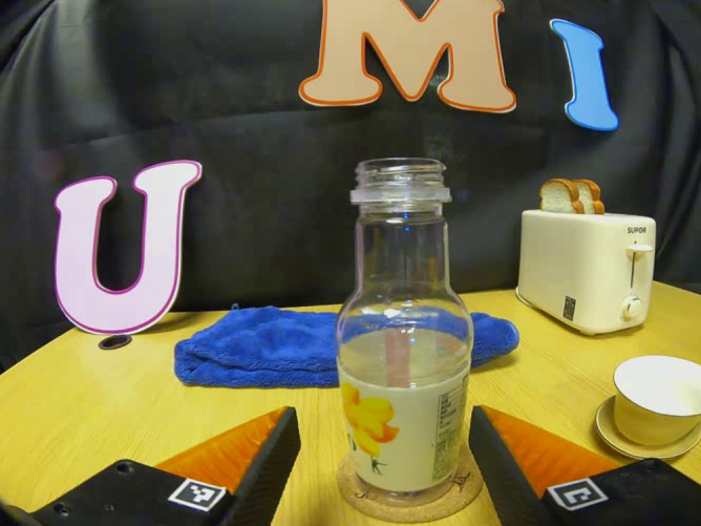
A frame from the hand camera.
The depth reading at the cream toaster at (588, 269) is 350 mm.
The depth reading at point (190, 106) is 464 mm.
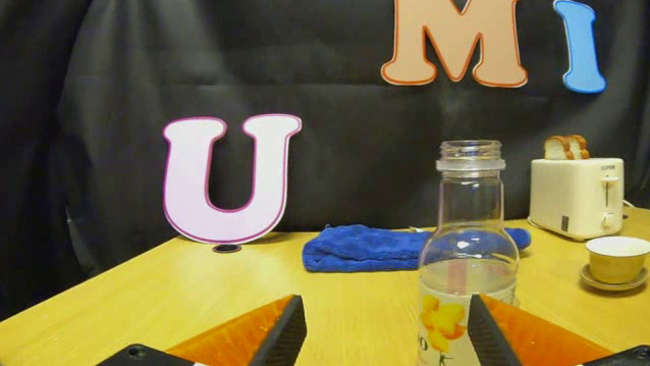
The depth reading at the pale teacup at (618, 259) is 245 mm.
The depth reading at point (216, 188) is 741 mm.
